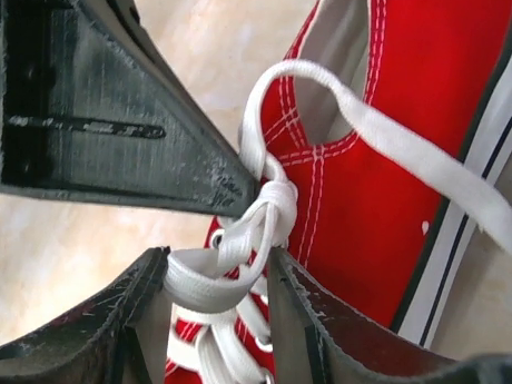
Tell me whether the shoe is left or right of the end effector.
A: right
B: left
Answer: A
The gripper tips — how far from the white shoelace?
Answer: 2.2 centimetres
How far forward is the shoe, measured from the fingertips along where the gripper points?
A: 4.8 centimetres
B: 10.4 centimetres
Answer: A
